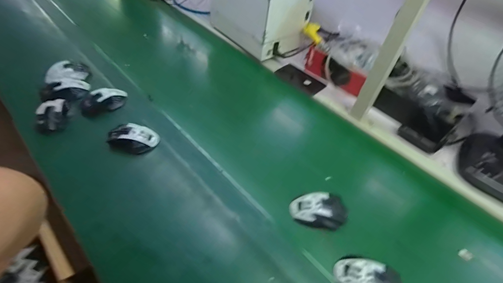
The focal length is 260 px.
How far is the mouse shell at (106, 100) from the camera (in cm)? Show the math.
Opposite edges: (80, 106), (127, 94)
Actual span ≈ 13.4 cm
Apparent span = sqrt((127 - 80)^2 + (106 - 94)^2) = 49 px
Distance from the camera = focal length * actual span / apparent span = 260 * 13.4 / 49 = 71.1 cm
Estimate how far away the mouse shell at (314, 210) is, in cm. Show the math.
Opposite edges: (288, 205), (347, 214)
Actual span ≈ 12.7 cm
Apparent span = sqrt((347 - 288)^2 + (214 - 205)^2) = 60 px
Distance from the camera = focal length * actual span / apparent span = 260 * 12.7 / 60 = 55.0 cm
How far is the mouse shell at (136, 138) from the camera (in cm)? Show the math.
Opposite edges: (109, 132), (157, 145)
Actual span ≈ 12.1 cm
Apparent span = sqrt((157 - 109)^2 + (145 - 132)^2) = 50 px
Distance from the camera = focal length * actual span / apparent span = 260 * 12.1 / 50 = 62.9 cm
